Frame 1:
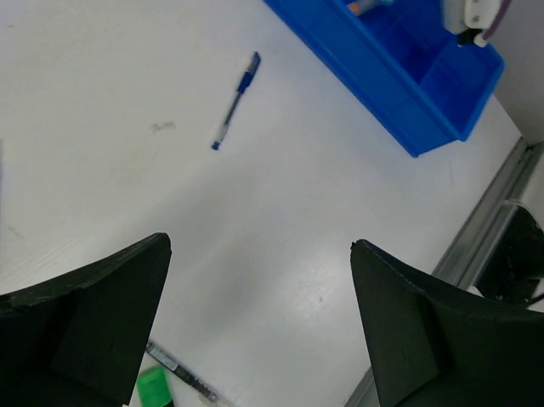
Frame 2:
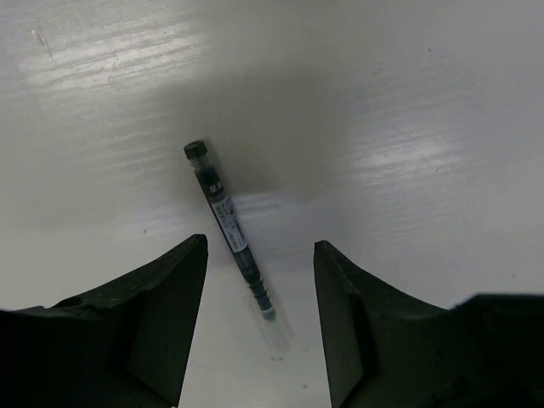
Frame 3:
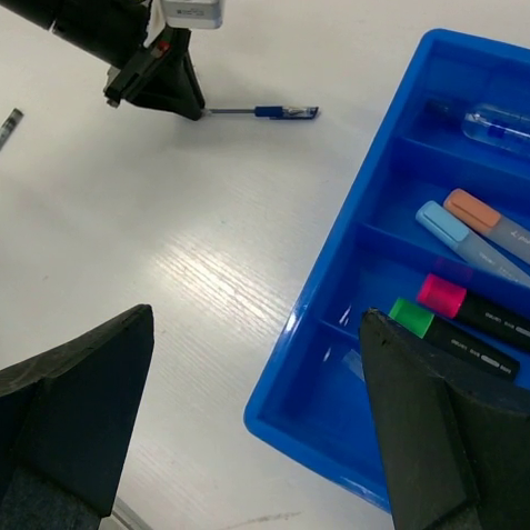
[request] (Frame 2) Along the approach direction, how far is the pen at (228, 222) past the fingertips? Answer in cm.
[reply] about 1.6 centimeters
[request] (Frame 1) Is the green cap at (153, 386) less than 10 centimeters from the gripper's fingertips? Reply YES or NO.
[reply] NO
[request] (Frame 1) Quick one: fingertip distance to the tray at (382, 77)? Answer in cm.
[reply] about 38.1 centimeters
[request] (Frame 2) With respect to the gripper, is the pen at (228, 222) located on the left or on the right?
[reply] left
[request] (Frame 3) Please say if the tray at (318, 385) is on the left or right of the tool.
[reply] right
